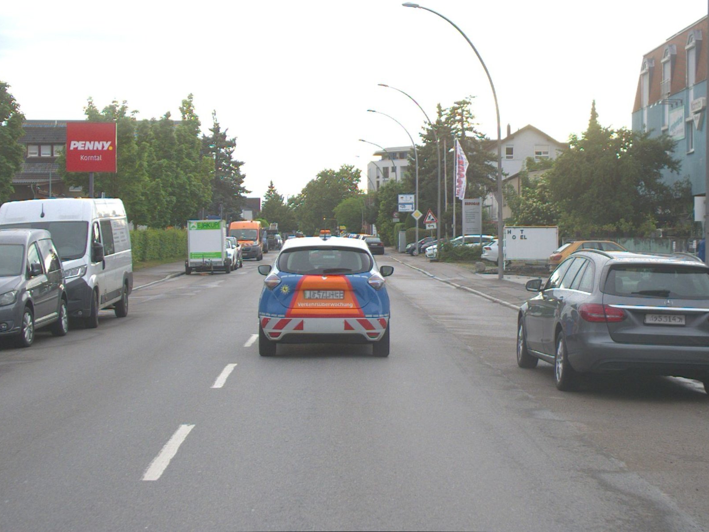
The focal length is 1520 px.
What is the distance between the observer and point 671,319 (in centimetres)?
1464

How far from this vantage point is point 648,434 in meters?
12.3

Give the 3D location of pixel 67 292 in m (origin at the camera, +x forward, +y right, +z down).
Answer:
(24.63, -4.67, 0.43)

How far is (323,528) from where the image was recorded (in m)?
7.95

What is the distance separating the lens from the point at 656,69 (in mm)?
77603

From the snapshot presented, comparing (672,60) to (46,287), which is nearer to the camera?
(46,287)

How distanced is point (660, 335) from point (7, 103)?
3751 centimetres

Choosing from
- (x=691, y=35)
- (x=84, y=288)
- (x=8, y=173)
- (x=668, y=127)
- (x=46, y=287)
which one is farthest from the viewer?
(x=691, y=35)

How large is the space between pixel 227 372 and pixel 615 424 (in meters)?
6.60

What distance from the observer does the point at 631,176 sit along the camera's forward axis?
67373 mm

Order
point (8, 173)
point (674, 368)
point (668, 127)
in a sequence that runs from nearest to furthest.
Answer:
point (674, 368)
point (8, 173)
point (668, 127)

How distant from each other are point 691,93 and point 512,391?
2265 inches

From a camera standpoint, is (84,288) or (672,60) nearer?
(84,288)

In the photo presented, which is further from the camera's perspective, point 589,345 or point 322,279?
point 322,279

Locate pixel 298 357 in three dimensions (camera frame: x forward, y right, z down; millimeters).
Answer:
(19135, -700, 1150)

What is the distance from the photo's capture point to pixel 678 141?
6650 centimetres

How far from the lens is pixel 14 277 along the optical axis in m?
22.9

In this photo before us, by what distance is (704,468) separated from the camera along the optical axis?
10426mm

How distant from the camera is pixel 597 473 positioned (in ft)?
33.3

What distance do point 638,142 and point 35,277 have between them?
47.0 m

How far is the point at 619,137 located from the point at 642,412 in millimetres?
54287

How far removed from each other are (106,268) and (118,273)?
113cm

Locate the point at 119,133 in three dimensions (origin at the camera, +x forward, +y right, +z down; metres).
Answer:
(61.82, -9.56, -5.37)
